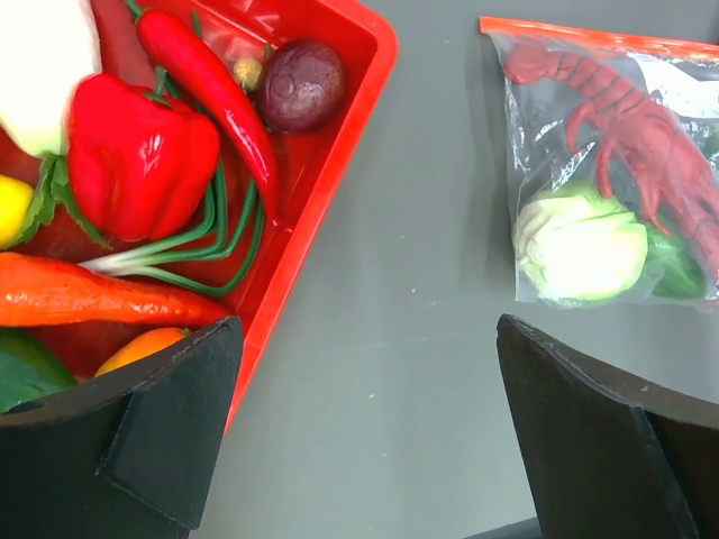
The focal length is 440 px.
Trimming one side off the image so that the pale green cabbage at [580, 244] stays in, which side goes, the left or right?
left
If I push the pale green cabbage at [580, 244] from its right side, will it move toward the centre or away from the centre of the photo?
toward the centre
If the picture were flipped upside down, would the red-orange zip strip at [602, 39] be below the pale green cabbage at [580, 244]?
yes
